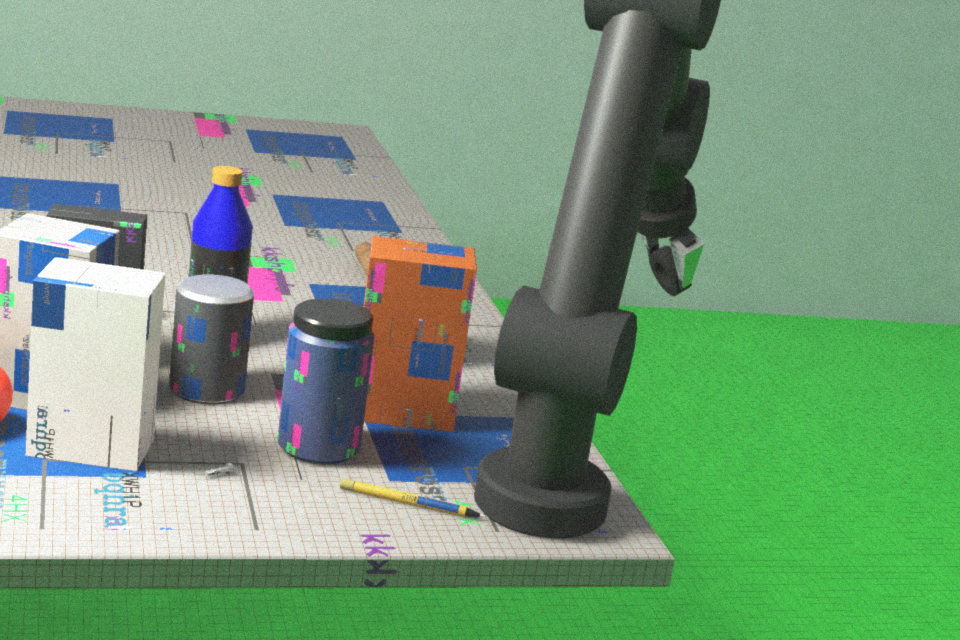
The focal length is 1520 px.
**i need the depth for the pen located at (408,498)**
Its depth is about 1.33 m.

**i need the depth for the can located at (211,339)**
Its depth is about 1.45 m.

**i need the depth for the box located at (417,331)**
Its depth is about 1.46 m.

**i need the depth for the surface at (99,386)**
Its depth is about 1.30 m.

**i need the depth for the surface at (570,400)**
Its depth is about 1.29 m.

**i need the depth for the surface at (257,113)**
Its depth is about 4.18 m.

**Give the depth of the surface at (610,442) relative to the camera.**
It's roughly 3.66 m from the lens.

**Checking: how far is the box located at (417,331) from the can located at (211,339)?**
That's roughly 0.20 m.

